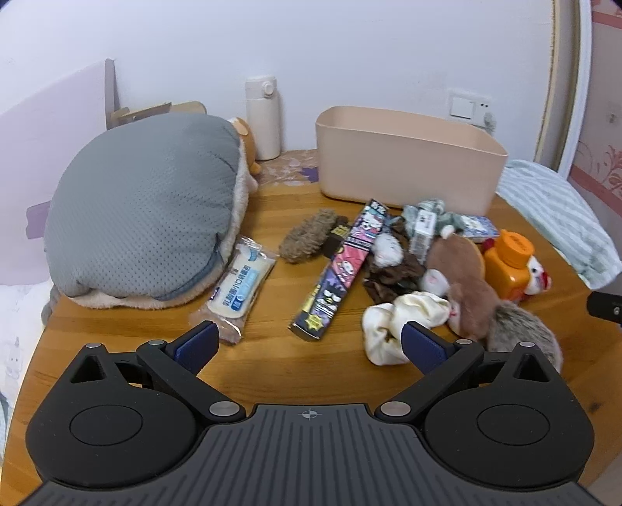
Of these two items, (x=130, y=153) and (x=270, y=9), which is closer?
(x=130, y=153)

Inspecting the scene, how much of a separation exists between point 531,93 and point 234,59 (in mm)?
835

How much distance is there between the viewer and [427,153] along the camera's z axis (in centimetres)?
34.8

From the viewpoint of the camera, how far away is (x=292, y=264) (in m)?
0.326

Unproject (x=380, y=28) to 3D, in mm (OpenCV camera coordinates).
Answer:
(152, -504, 485)

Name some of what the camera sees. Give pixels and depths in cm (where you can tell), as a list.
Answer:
- beige plastic bin (408, 166): 36.8 cm
- brown hedgehog plush (478, 295): 22.2 cm
- white flask (262, 116): 52.6 cm
- long cartoon-print box (342, 268): 25.8 cm
- cream scrunchie (400, 323)
- large grey cushion plush (143, 210): 24.5 cm

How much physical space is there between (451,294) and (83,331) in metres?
0.369

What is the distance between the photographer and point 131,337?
0.236 meters

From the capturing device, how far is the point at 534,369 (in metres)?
0.070

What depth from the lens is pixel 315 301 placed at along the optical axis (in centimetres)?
23.8

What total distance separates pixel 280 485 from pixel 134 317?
28.1 cm

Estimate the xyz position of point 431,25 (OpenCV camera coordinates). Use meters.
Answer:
(0.281, -0.542, 0.478)

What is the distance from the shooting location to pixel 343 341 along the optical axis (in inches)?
9.64

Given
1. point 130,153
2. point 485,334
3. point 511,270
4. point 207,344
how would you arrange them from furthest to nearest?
point 130,153
point 511,270
point 485,334
point 207,344

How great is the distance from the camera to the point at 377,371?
221 mm

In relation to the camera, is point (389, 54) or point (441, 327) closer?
point (441, 327)

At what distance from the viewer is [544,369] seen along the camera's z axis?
65mm

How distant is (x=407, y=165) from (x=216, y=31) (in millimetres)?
486
